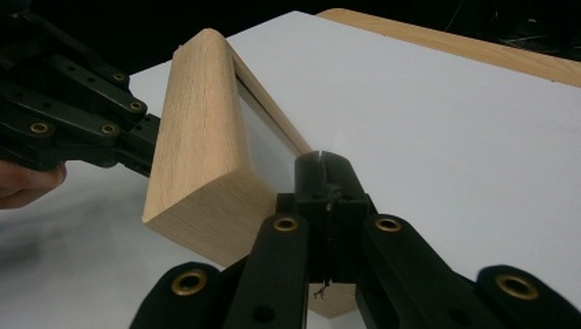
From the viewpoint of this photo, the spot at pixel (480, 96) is 283 mm away.
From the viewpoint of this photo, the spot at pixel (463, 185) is 211 mm away.
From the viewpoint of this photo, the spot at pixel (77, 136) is 129 mm away.
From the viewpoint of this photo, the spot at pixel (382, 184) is 222 mm away.
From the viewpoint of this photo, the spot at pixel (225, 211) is 79 mm away.
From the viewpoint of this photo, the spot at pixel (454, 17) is 1349 mm away.
